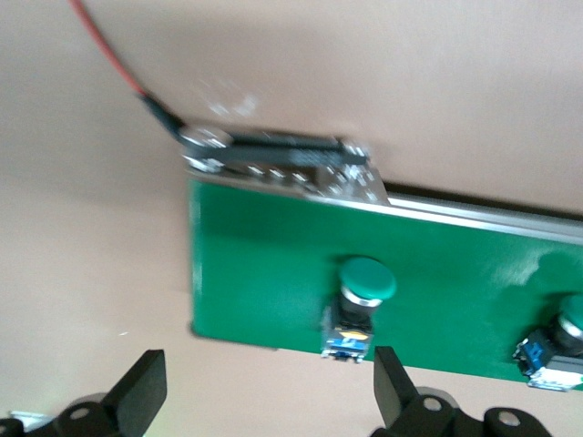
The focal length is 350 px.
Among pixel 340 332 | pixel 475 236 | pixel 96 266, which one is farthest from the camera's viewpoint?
pixel 96 266

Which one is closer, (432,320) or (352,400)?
(432,320)

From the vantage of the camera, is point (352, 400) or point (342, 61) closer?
point (342, 61)

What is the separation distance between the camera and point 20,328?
1.378 ft

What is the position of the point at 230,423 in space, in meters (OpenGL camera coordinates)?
(-0.094, -0.295, -0.512)

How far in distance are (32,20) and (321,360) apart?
42.0 centimetres

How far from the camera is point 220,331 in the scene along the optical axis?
0.304 meters

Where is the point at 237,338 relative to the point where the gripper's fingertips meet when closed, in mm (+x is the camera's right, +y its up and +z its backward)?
(-39, -38, -142)

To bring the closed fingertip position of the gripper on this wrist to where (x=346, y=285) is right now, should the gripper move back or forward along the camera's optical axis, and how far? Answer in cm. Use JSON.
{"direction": "forward", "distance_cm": 8.6}

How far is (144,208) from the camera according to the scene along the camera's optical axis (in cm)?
32.4

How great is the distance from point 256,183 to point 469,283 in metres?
0.174

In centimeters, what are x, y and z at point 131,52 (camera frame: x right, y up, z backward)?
(-11.9, 12.4, -25.5)

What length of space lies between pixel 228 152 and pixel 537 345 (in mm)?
276

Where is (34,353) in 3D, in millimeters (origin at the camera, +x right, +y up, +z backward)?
(-331, -167, -445)

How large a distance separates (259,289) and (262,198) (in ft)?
0.264

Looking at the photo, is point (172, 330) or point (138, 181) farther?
point (172, 330)

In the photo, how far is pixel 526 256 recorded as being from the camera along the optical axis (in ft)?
0.810

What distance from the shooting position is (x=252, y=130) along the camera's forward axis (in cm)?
28.2

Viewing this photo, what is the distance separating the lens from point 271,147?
236mm

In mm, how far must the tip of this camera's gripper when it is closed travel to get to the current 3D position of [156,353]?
51

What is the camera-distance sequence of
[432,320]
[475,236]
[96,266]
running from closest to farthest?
[475,236] → [432,320] → [96,266]

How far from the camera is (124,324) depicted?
0.409m

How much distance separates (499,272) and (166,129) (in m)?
0.278

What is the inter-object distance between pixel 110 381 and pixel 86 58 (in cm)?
40.6

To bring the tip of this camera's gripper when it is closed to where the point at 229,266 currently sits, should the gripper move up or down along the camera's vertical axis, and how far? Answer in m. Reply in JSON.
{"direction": "up", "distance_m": 0.029}

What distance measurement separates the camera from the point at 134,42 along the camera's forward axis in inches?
9.90

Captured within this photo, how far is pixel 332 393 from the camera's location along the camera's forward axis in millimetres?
462
